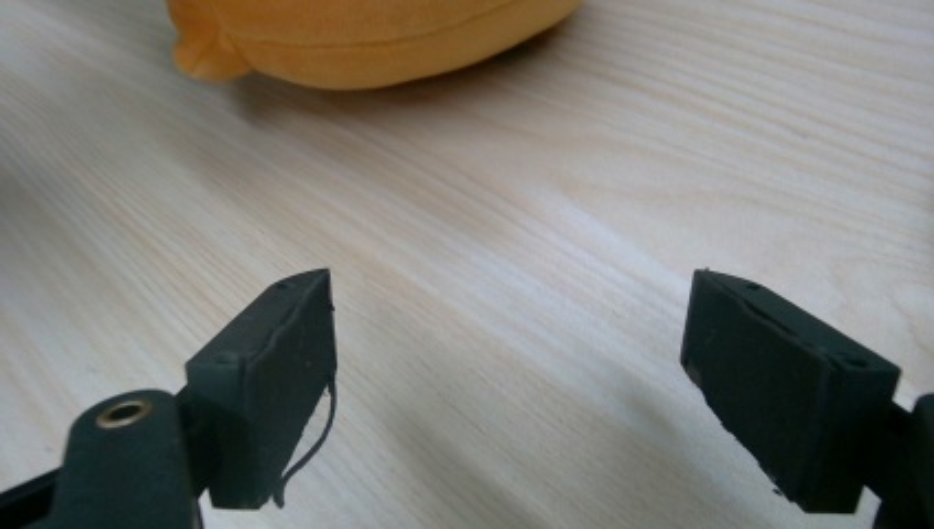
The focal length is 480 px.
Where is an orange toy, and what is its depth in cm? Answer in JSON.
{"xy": [338, 45], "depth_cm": 13.8}
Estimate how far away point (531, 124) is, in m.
0.164
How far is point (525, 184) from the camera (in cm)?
15.1
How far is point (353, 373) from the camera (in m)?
0.126
